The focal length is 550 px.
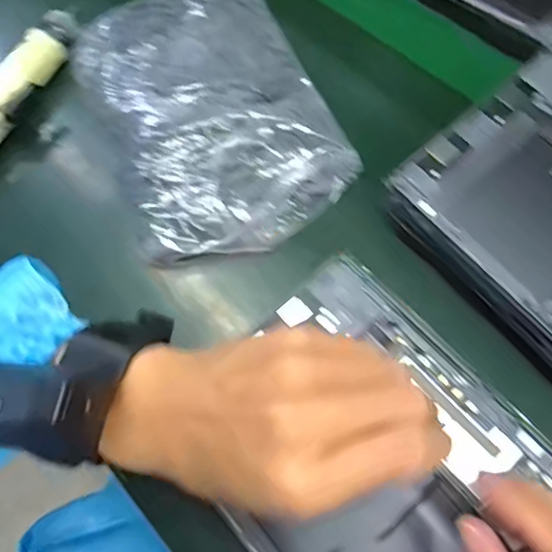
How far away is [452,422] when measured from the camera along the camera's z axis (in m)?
0.342

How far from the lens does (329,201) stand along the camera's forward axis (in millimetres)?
432

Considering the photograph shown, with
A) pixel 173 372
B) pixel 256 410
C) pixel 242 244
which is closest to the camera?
pixel 256 410

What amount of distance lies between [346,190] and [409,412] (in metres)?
0.242

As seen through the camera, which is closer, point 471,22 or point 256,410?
point 256,410

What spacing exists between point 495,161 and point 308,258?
153 millimetres

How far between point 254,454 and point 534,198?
0.258m

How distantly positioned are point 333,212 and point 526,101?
15.9 cm

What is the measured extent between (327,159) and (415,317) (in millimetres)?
145

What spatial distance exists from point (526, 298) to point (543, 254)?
3.3 cm

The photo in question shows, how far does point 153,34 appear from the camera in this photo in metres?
0.480

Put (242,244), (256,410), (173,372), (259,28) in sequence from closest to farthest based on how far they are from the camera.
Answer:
(256,410), (173,372), (242,244), (259,28)

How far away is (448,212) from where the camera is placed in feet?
1.177

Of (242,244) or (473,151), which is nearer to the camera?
(473,151)

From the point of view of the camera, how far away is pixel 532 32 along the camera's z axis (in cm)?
45.5

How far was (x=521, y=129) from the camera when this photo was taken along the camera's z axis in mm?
373

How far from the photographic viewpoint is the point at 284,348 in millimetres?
230

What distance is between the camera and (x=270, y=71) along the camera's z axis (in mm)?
452

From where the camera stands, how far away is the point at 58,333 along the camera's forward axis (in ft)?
0.916

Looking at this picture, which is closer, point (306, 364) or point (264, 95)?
point (306, 364)

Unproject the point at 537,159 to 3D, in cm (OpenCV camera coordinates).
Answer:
(17.7, -7.9, 36.5)

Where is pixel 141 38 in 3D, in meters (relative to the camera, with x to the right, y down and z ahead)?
(-0.120, -0.211, 0.482)

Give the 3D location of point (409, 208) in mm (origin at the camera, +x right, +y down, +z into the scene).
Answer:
(90, -46, 366)
